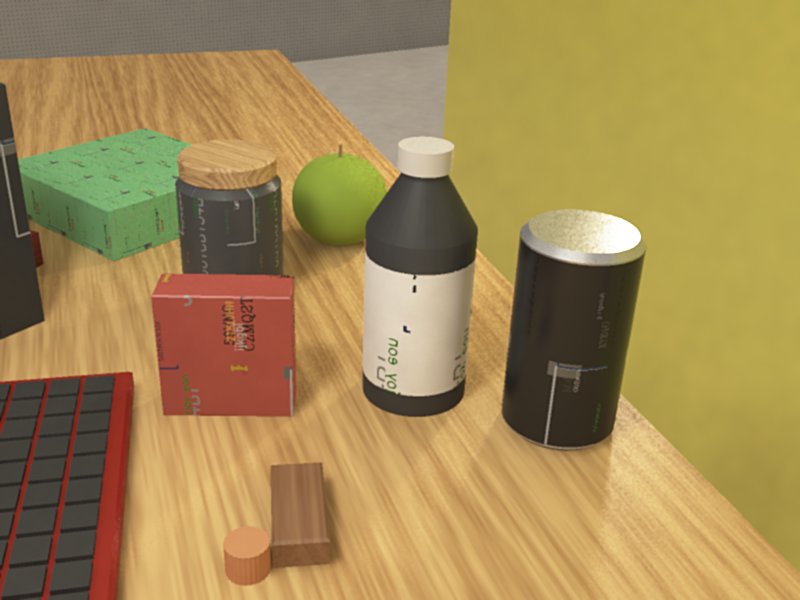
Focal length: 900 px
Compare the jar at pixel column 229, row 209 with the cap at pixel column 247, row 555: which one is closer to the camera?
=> The cap
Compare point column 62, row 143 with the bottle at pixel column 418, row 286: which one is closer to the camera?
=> The bottle at pixel column 418, row 286
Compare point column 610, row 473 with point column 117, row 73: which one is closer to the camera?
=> Point column 610, row 473
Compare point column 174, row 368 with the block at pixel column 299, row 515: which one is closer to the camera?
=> The block at pixel column 299, row 515
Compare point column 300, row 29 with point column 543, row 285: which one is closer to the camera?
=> Point column 543, row 285
